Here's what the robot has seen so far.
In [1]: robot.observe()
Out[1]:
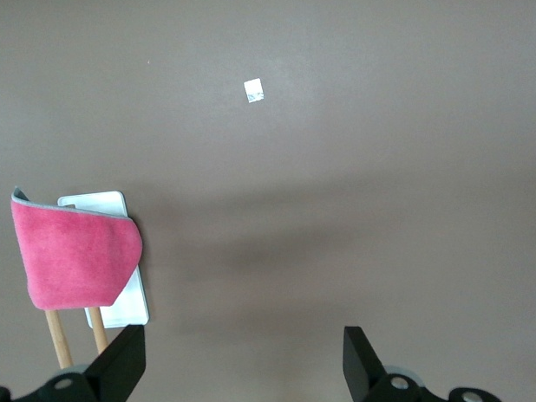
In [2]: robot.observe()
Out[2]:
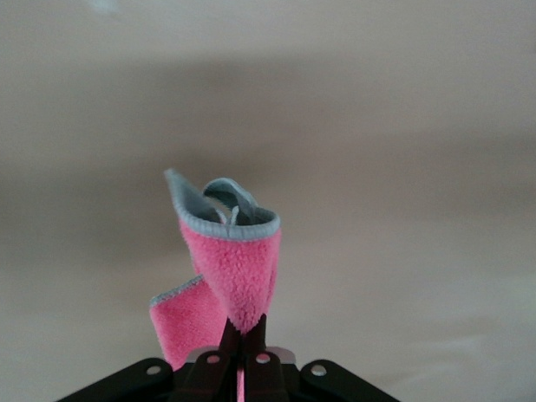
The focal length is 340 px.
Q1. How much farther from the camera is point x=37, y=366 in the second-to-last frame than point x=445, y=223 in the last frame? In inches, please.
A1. 3.6

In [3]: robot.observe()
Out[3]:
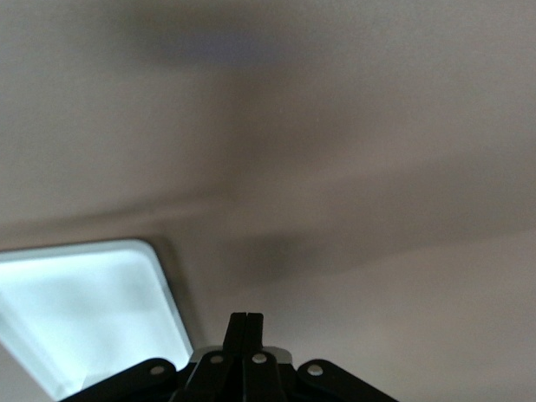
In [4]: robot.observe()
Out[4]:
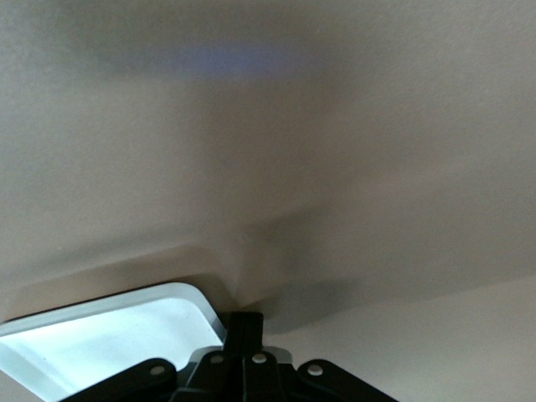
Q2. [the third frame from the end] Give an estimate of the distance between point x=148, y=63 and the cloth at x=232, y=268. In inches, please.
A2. 11.9

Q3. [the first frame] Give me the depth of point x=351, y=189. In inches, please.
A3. 21.1

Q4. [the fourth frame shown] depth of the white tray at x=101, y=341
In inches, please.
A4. 5.9

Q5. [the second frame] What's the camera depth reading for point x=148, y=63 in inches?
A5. 14.0

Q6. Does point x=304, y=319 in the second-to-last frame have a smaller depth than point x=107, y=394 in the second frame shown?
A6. Nope

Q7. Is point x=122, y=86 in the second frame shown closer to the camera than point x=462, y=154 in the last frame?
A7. Nope

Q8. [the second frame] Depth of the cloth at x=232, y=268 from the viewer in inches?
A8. 5.3

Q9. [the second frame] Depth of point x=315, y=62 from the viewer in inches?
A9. 15.0

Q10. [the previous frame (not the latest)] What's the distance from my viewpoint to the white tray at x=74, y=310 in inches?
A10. 7.5

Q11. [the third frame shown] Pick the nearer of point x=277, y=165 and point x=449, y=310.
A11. point x=277, y=165

